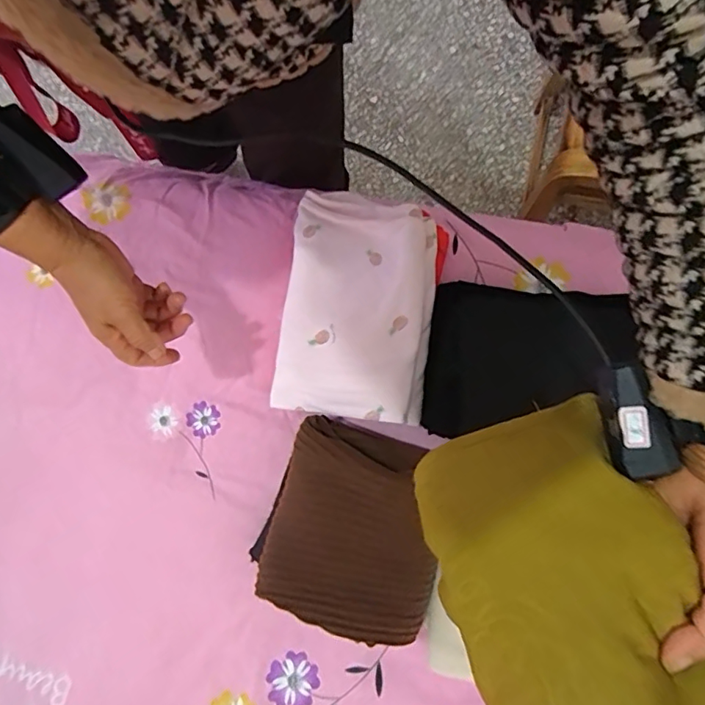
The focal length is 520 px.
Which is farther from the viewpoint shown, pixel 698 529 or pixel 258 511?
pixel 258 511

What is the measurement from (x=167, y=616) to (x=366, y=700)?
267 mm

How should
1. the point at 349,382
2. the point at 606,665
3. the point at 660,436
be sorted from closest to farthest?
the point at 606,665, the point at 660,436, the point at 349,382

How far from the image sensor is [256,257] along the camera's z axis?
0.703 metres

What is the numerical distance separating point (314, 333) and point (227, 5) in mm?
411

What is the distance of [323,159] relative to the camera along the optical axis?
0.798 meters

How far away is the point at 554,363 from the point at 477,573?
12.80 inches

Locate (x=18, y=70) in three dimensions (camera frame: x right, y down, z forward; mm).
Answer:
(-266, -225, 417)

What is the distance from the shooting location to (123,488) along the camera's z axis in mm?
695

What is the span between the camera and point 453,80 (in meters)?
1.275

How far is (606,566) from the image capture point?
0.930 ft

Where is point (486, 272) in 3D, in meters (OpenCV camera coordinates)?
(0.174, -0.104, 0.679)

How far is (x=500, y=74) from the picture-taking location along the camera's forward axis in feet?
4.025

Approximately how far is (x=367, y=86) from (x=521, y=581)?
1262 millimetres

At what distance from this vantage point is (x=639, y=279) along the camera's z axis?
0.299m

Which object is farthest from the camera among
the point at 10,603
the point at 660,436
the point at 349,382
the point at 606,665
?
the point at 10,603

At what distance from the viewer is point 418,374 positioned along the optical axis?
1.963 feet

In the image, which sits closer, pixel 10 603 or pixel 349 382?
pixel 349 382

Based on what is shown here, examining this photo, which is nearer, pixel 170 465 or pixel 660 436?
pixel 660 436

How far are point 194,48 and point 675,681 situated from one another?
1.366 ft

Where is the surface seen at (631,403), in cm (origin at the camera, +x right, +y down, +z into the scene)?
(16.7, 3.1, 31.3)

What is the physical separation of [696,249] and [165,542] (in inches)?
26.09

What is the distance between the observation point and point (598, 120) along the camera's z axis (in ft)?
0.862
